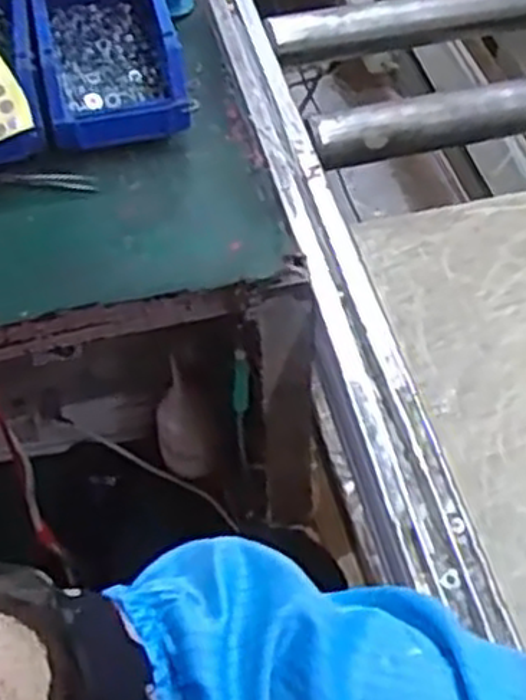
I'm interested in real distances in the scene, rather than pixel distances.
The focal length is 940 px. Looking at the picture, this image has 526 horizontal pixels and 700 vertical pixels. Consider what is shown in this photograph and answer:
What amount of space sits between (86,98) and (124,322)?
197mm

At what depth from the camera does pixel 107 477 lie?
107.1cm

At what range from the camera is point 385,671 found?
0.335m

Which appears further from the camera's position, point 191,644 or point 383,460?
point 383,460

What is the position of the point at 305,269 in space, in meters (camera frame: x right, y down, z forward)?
(0.029, -0.056, 0.643)

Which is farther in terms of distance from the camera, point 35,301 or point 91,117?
point 91,117

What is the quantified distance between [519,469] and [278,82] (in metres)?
0.408

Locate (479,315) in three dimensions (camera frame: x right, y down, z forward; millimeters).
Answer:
(148, -24, 637)

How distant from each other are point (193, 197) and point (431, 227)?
7.03 inches

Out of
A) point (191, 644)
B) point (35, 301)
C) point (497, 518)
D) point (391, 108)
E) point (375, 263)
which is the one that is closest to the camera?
point (191, 644)

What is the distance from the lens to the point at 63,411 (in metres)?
1.056

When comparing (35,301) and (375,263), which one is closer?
(35,301)

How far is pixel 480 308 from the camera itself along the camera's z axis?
642mm

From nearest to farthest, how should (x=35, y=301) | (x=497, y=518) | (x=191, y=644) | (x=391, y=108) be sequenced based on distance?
(x=191, y=644) → (x=497, y=518) → (x=35, y=301) → (x=391, y=108)

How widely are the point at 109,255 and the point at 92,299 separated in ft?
0.180

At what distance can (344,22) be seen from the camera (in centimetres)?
89.6

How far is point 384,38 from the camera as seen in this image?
2.961 ft

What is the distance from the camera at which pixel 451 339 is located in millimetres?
624

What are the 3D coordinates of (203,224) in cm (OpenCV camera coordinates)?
(-4.3, -9.1, 67.5)

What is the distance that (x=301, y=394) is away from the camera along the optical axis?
72.8 centimetres

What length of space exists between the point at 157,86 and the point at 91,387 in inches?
16.12

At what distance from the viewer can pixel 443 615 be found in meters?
0.363

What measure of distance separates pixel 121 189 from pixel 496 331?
0.946 feet
